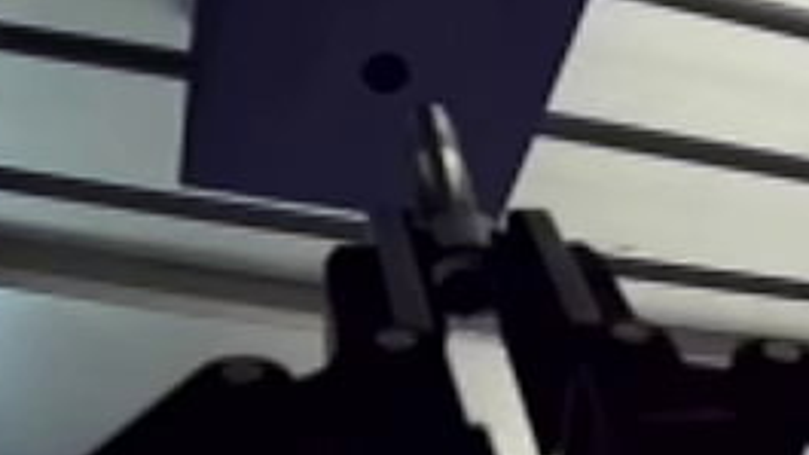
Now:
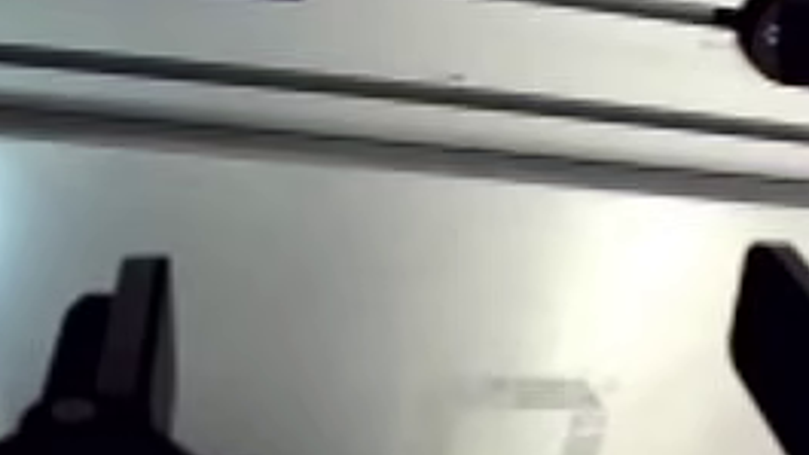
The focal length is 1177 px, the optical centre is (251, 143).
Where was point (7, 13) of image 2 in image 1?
[51, 136]
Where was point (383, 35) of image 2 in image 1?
[542, 195]
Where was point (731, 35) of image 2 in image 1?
out of view
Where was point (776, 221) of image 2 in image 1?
out of view
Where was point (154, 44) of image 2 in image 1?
hidden
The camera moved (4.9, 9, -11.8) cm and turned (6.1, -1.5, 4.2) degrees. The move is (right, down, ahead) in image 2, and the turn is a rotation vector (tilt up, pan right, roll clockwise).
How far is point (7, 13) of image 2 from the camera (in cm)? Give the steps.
In image 1: (51, 136)
Lens distortion: small
Corrected for the turn = (51, 136) rotated by (-6.1, 1.5, -4.2) degrees = (86, 275)
Shift in y = 275 - 13 = 262 px
Pixels from centre = 275 - 143 = 132 px
Depth = (focal length · move down - pixels from centre · move ahead) / shift = (1177 · 9 - 132 · (-11.8)) / 262 = (10593 - (-1557.6)) / 262 = 12150.6 / 262 = 46.4 cm
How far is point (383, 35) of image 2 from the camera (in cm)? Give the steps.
In image 1: (542, 195)
Lens distortion: small
Corrected for the turn = (542, 195) rotated by (-6.1, 1.5, -4.2) degrees = (586, 299)
Shift in y = 299 - 35 = 264 px
Pixels from centre = 299 - 143 = 156 px
Depth = (focal length · move down - pixels from centre · move ahead) / shift = (1177 · 9 - 156 · (-11.8)) / 264 = (10593 - (-1840.8)) / 264 = 12433.8 / 264 = 47.1 cm
